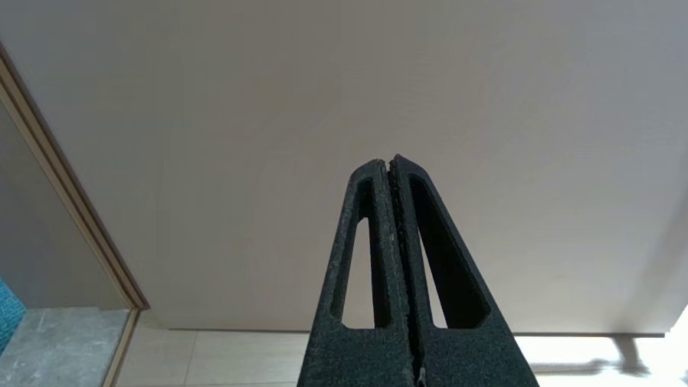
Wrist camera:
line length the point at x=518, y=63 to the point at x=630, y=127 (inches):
6.6
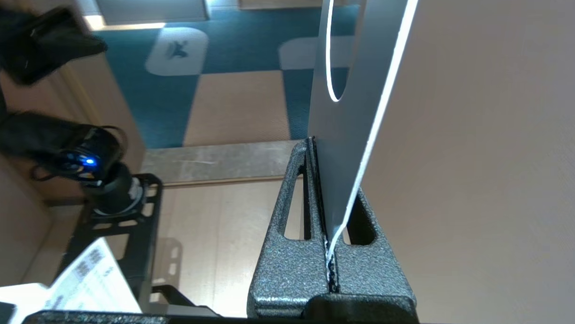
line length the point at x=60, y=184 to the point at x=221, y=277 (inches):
27.0
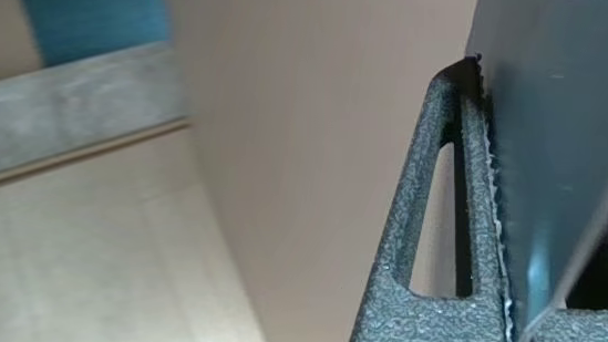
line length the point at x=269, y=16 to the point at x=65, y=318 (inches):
31.6
